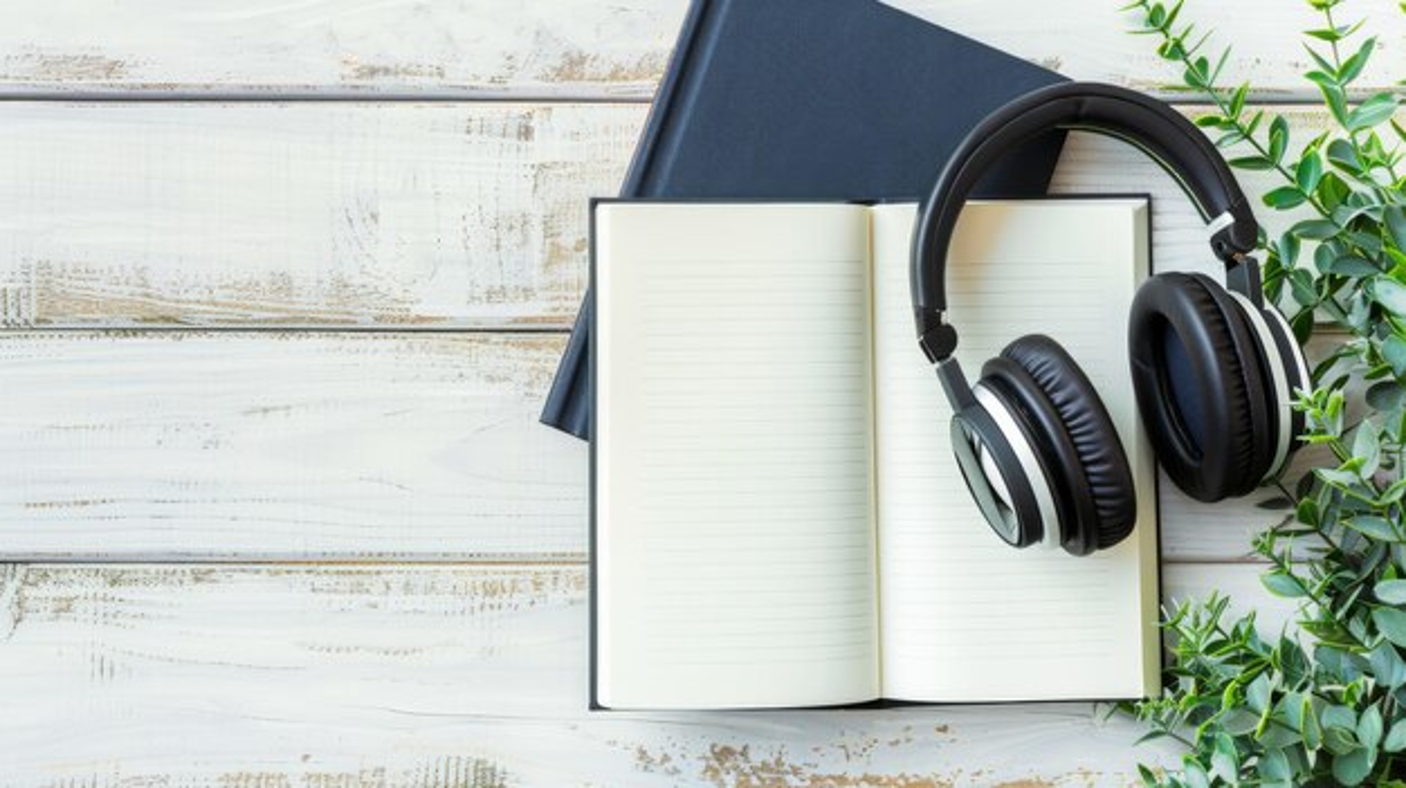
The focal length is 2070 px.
[request] what's the real distance the headphone ear cup near <1200, 387> to the black over-ear headphones near <1171, 349>
[meters] No need to be exact. Answer in JSON.
[reply] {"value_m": 0.04}
[request] Estimate how far from the lens the blank lined page near <735, 454> is. [meters] No need to be exact. Answer in JSON.
[reply] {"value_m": 0.87}
[request] Compute the depth of the black over-ear headphones in camera coordinates. [meters] No need to be exact. Answer in JSON.
[reply] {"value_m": 0.86}
[request] Range to the headphone ear cup near <1200, 387> (meters)? No need to be exact. Answer in JSON.
[reply] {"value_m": 0.82}
[request] Depth of the point at <540, 12> from the viewer (meters)? No need to be exact. Answer in JSON.
[reply] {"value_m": 0.91}
[request] What depth does the camera see the headphone headband at (meters)? No need to be exact. Answer in JSON.
[reply] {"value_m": 0.84}
[request] How far into the scene is the open notebook, counting from the camera (meters)? No need to be exact. Answer in JSON.
[reply] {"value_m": 0.87}
[request] Tell me how far into the scene the point at <811, 521> sits, measured from the camera. [meters] No need to be exact. Answer in JSON.
[reply] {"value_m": 0.87}
